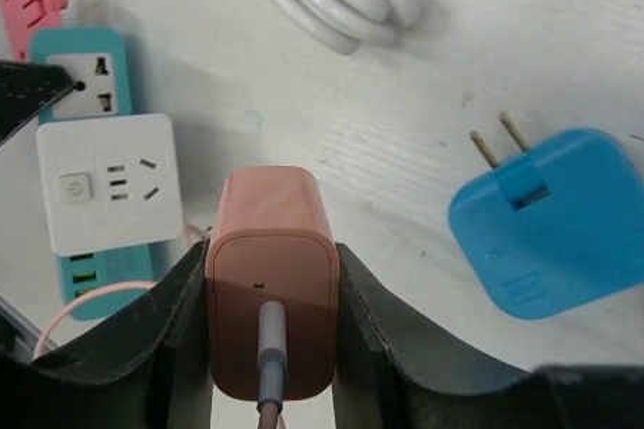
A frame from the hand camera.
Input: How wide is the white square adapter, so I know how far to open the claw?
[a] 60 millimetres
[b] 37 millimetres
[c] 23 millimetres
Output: a
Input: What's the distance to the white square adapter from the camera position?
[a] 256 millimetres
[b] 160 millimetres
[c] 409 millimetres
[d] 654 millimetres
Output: a
